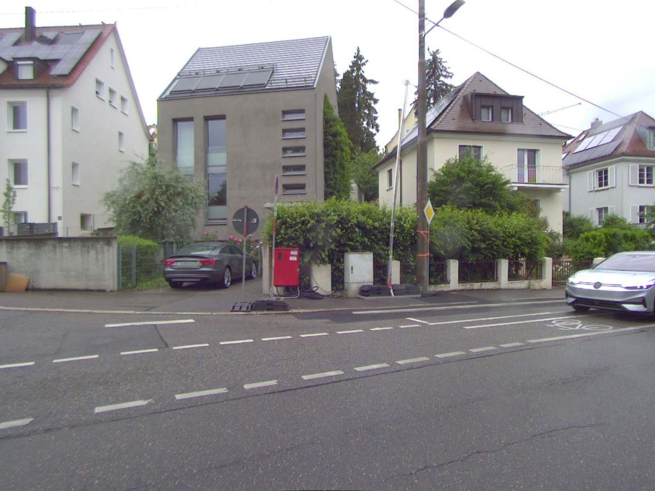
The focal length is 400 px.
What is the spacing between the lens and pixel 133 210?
1470 centimetres

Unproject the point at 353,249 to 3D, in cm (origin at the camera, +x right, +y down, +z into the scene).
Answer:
(73, 11, 1146)

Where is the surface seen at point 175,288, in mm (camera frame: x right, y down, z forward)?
(-4454, 1205, 11783)

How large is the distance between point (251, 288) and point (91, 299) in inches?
160

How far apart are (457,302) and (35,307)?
31.2 feet

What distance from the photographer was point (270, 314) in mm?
8550

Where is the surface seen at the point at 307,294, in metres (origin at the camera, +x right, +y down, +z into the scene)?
(-0.53, 1.25, 10.69)

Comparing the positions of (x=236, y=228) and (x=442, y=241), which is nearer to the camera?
(x=236, y=228)

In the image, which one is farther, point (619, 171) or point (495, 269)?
point (619, 171)

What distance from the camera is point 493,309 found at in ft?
32.1

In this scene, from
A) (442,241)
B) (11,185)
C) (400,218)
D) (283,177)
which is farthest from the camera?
(11,185)

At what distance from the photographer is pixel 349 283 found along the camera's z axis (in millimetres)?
11347

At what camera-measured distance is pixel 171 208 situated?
587 inches

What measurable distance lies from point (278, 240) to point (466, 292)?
600 cm

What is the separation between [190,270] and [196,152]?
9.27 m

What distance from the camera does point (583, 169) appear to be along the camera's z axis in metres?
34.5

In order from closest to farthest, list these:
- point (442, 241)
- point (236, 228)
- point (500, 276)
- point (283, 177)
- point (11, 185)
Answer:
point (236, 228) < point (442, 241) < point (500, 276) < point (283, 177) < point (11, 185)

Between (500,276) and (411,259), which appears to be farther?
(500,276)

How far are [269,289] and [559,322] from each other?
7.04 m

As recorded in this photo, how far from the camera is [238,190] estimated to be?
18889mm

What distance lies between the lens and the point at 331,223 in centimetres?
1152

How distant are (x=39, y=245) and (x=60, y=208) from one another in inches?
475

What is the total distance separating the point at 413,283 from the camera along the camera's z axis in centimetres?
1262
